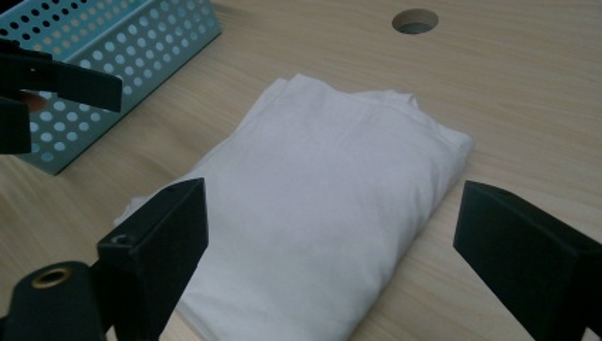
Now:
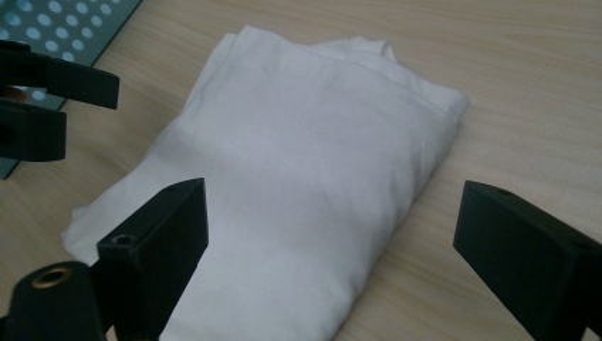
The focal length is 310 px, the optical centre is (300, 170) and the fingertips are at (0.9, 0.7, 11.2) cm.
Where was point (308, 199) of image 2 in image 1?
[345, 205]
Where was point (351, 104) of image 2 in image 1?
[384, 135]
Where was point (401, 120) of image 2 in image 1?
[424, 149]
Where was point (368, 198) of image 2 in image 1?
[396, 205]
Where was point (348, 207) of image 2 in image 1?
[379, 212]
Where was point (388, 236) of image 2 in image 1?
[410, 240]
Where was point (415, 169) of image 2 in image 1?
[434, 187]
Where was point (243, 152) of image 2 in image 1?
[289, 166]
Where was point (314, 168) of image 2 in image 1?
[351, 181]
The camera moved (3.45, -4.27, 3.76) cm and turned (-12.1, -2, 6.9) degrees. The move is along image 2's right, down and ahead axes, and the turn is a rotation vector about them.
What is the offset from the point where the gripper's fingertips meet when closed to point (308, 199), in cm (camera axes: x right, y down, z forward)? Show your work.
Same point in image 1: (345, 205)
Lens distortion: small
With the camera's turn undone = (345, 205) rotated by (12.1, 2, -6.9) degrees = (356, 133)
Shift in y = 133 - 199 = -66 px
Pixels from centre = 133 - 170 = -37 px
Depth = (focal length * move down - pixels from centre * move ahead) / shift = (310 * (-4.27) - (-37) * 3.76) / (-66) = (-1323.7 - (-139.12)) / (-66) = -1184.58 / (-66) = 17.9 cm
Right of the camera = (x - centre x) * depth / focal length = (308 - 300) * 17.9 / 310 = 0.5 cm
Down from the camera = (y - centre y) * depth / focal length = (199 - 170) * 17.9 / 310 = 1.7 cm
Offset = (right, down, depth) - fingertips = (0.5, 1.7, 17.9) - (0.9, 0.7, 11.2) = (-0.4, 1.0, 6.7) cm
If I closed now, would that point be between the fingertips? no
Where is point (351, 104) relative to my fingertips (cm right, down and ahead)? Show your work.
Same point in image 1: (384, 135)
Lens distortion: small
With the camera's turn undone = (384, 135) rotated by (12.1, 2, -6.9) degrees = (391, 54)
Shift in y = 54 - 104 = -50 px
Pixels from centre = 54 - 170 = -116 px
Depth = (focal length * move down - pixels from centre * move ahead) / shift = (310 * (-4.27) - (-116) * 3.76) / (-50) = (-1323.7 - (-436.16)) / (-50) = -887.54 / (-50) = 17.8 cm
Right of the camera = (x - centre x) * depth / focal length = (351 - 300) * 17.8 / 310 = 2.9 cm
Down from the camera = (y - centre y) * depth / focal length = (104 - 170) * 17.8 / 310 = -3.8 cm
Offset = (right, down, depth) - fingertips = (2.9, -3.8, 17.8) - (0.9, 0.7, 11.2) = (2.0, -4.5, 6.6) cm
If I closed now, would that point be between the fingertips? no
